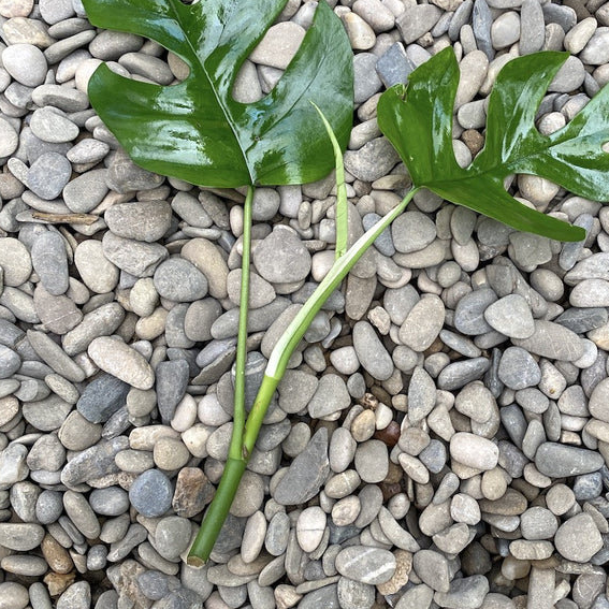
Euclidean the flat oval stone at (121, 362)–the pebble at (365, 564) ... 15 centimeters
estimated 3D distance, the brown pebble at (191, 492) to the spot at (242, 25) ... 22 centimeters
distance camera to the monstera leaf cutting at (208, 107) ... 49 centimeters
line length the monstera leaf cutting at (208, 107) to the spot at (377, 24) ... 9 centimeters
